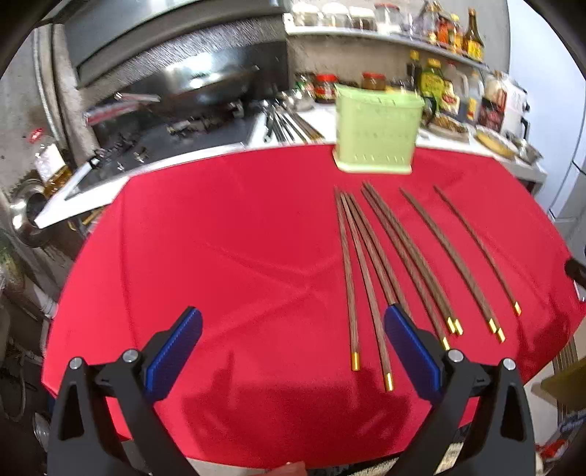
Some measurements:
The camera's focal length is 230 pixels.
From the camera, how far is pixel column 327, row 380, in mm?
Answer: 161
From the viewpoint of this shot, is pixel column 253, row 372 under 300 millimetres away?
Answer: Yes
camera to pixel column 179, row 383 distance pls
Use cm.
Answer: 16.1
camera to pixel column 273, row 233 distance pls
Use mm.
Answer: 274
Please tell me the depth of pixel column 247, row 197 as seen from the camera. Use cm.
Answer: 32.6
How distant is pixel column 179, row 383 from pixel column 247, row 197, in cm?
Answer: 26.2
